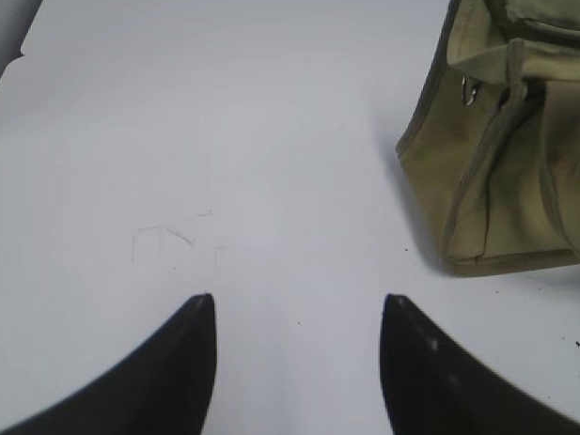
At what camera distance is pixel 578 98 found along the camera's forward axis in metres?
0.26

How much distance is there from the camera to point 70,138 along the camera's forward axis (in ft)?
1.60

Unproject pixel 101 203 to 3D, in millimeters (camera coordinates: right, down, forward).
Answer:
(-174, -13, 427)

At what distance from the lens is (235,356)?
0.33m

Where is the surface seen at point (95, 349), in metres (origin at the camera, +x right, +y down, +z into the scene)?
(-0.139, 0.094, 0.335)

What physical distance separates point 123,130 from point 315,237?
0.820ft

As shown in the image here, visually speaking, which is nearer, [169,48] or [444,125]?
[444,125]

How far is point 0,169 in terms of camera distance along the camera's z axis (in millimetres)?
459

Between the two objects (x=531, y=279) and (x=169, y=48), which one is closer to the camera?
(x=531, y=279)

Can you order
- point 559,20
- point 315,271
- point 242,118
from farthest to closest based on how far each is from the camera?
point 242,118 > point 315,271 > point 559,20

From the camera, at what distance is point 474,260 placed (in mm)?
361

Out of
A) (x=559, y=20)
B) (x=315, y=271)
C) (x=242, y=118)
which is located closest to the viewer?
(x=559, y=20)

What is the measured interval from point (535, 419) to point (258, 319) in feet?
0.95

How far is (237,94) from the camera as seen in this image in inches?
21.12

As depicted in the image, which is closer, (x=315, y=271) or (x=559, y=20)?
(x=559, y=20)

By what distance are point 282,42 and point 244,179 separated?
0.26 metres

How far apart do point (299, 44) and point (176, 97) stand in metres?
0.18

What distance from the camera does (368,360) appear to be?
1.071ft

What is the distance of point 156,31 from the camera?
0.64 metres

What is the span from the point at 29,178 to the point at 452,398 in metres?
0.47

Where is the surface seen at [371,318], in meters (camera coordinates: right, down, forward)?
(0.061, 0.075, 0.348)

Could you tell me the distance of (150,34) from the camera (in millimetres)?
632

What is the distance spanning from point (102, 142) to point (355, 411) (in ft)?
1.19
